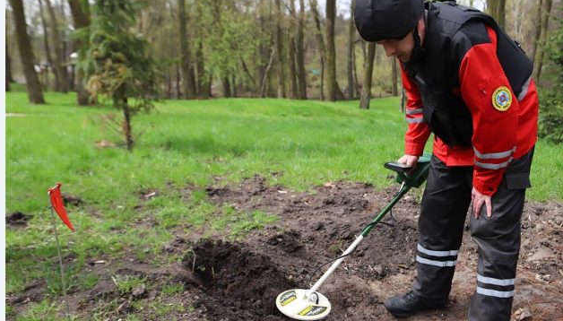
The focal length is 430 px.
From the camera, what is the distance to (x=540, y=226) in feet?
13.0

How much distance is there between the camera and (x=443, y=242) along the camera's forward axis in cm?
280

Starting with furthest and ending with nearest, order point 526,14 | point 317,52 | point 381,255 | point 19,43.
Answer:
point 317,52
point 526,14
point 19,43
point 381,255

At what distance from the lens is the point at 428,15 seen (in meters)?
2.27

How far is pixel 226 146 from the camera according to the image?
8.22m

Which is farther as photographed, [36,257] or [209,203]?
[209,203]

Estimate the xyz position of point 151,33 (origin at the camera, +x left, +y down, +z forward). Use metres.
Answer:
(8.22, -8.08, 28.20)

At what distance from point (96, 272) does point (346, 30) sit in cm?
3416

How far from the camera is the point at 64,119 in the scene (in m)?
12.2

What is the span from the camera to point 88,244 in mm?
4031

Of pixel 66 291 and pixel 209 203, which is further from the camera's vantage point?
pixel 209 203

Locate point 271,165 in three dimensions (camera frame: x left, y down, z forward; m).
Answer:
(0.16, 0.08, 6.90)

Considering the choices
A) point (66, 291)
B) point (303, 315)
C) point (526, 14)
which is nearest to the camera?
point (303, 315)

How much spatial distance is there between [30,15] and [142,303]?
35241mm

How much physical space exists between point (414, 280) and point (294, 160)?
13.2 feet

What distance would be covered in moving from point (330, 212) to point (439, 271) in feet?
6.37

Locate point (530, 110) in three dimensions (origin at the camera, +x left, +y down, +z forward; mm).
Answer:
(-1321, -265, 2223)

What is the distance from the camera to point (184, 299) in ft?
9.53

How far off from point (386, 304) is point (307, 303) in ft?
2.19

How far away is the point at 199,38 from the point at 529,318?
85.0 feet

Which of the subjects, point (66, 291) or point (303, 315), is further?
point (66, 291)

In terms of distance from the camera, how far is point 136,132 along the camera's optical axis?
9.24 meters

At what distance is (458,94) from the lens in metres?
2.31
